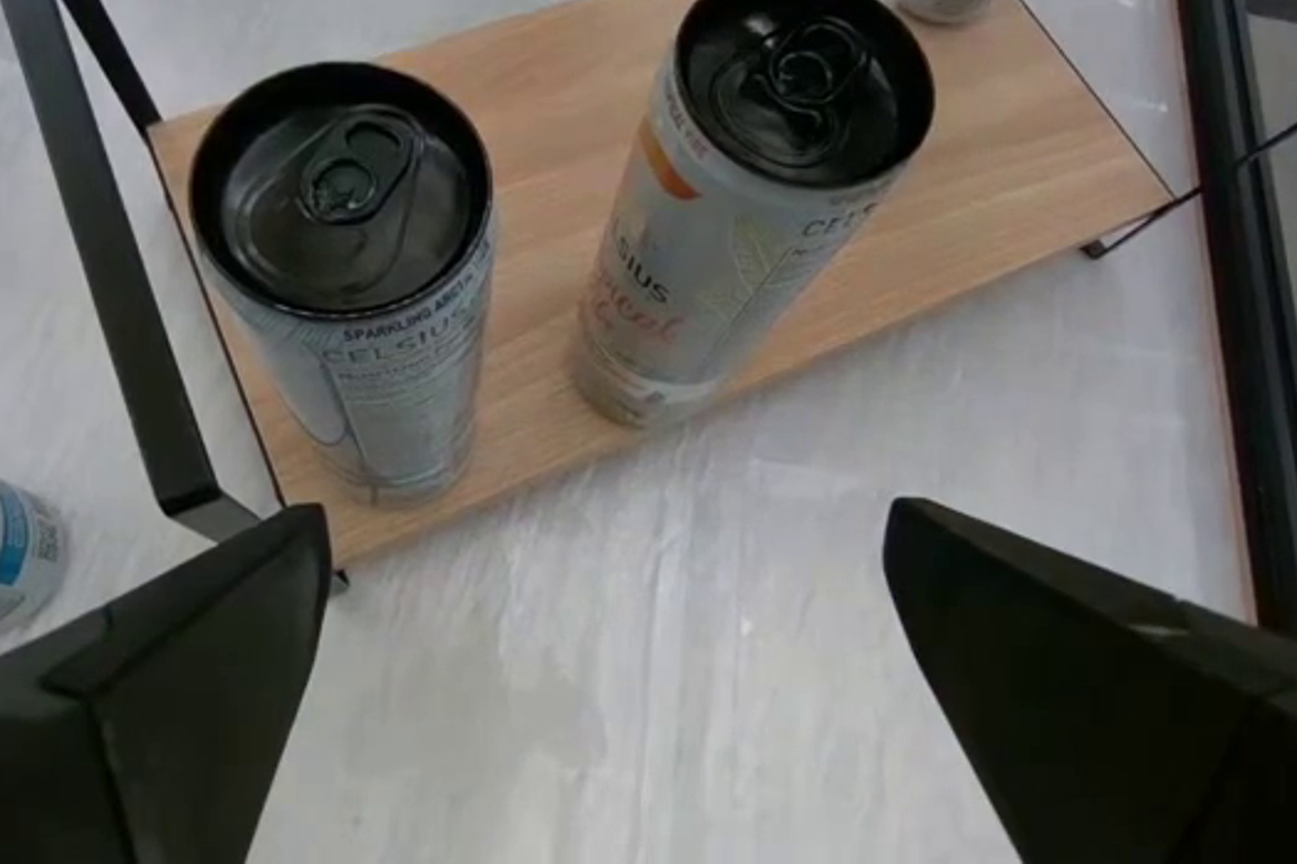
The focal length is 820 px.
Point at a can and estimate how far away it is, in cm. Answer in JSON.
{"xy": [785, 125], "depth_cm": 16.2}
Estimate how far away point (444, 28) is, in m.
0.406
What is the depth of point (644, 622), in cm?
32.0
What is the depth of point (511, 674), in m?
0.309
